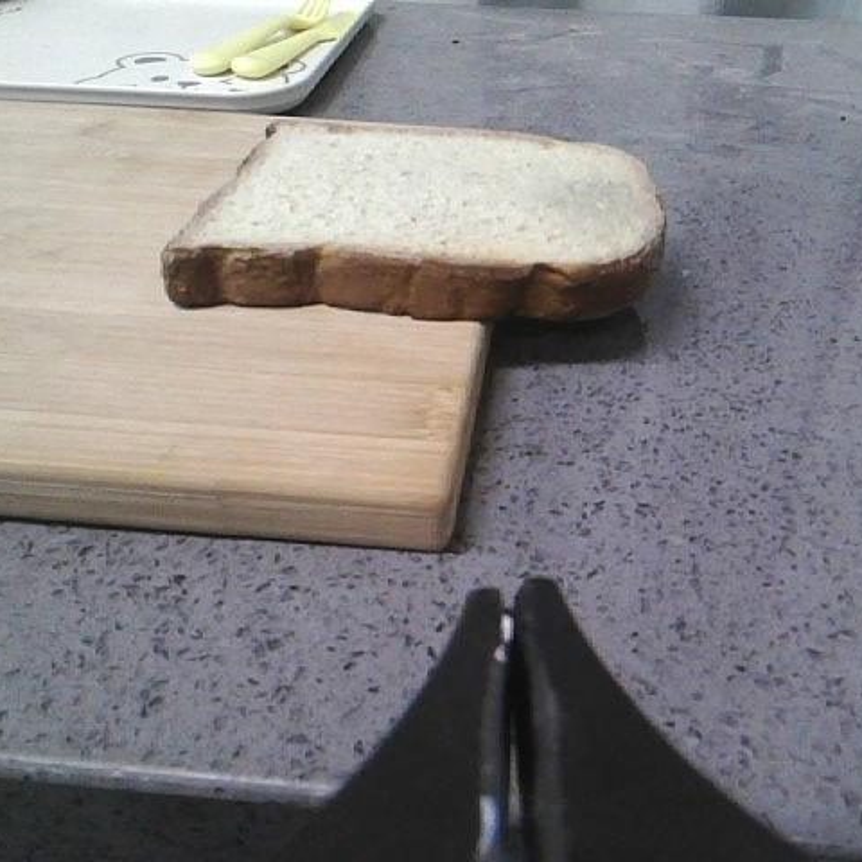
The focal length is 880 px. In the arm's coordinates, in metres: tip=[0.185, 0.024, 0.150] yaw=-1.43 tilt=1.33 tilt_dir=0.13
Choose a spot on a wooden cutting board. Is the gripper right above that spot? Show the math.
Wooden cutting board: at (167, 360)
Spot straight below the gripper: (526, 847)
Offset right in the image ≈ -0.089 m
Offset up in the image ≈ 0.116 m
Image right, in the arm's axes = (cos(yaw), sin(yaw)) = (cos(-1.43), sin(-1.43)) = (0.140, -0.990)
Image up, in the arm's axes = (-sin(yaw), cos(yaw)) = (0.990, 0.140)
Move = offset right × image right + offset up × image up = -0.089 × (0.140, -0.990) + 0.116 × (0.990, 0.140) = (0.102, 0.104) m
Goal = tip + move = (0.185, 0.024) + (0.102, 0.104) = (0.287, 0.128) m
Distance to move = √(0.102² + 0.104²) = 0.146 m
Lined up (within 0.02 m)? 0.146 ≥ 0.02, so no
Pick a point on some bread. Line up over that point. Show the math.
Bread: at (431, 227)
Spot straight below the gripper: (526, 847)
Offset right in the image ≈ -0.024 m
Offset up in the image ≈ 0.166 m
Image right, in the arm's axes = (cos(yaw), sin(yaw)) = (cos(-1.43), sin(-1.43)) = (0.140, -0.990)
Image up, in the arm's axes = (-sin(yaw), cos(yaw)) = (0.990, 0.140)
Move = offset right × image right + offset up × image up = -0.024 × (0.140, -0.990) + 0.166 × (0.990, 0.140) = (0.161, 0.047) m
Goal = tip + move = (0.185, 0.024) + (0.161, 0.047) = (0.346, 0.071) m
Distance to move = √(0.161² + 0.047²) = 0.168 m
Lined up already (within 0.02 m)? 0.168 ≥ 0.02, so no
